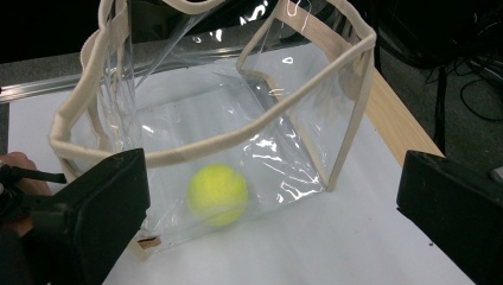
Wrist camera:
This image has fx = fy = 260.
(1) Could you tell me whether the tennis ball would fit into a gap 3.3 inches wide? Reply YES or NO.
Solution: YES
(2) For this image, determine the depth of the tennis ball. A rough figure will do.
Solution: about 10 inches
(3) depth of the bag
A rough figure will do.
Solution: about 16 inches
